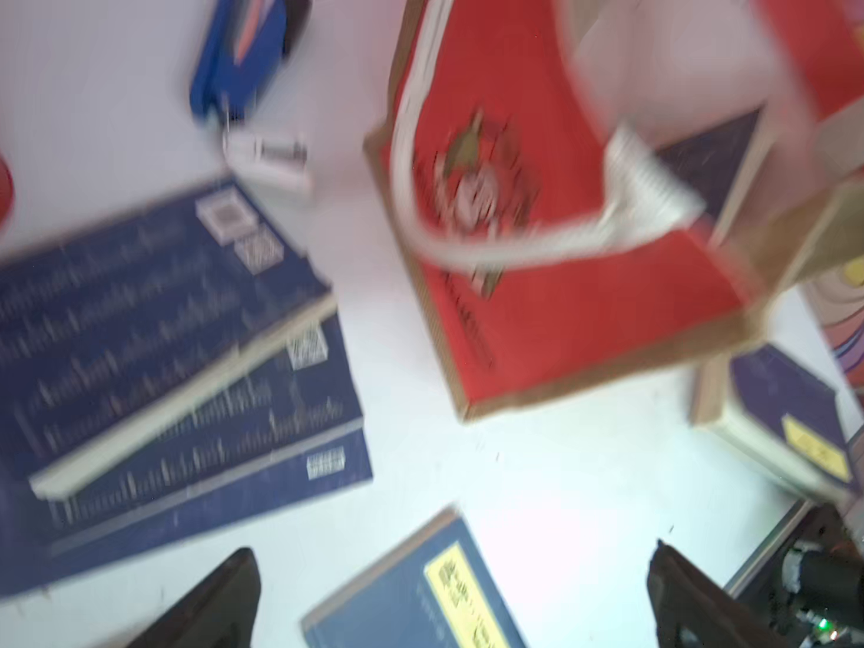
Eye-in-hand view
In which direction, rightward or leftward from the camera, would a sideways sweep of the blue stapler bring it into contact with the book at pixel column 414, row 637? rightward
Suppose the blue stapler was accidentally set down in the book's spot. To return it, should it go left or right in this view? left
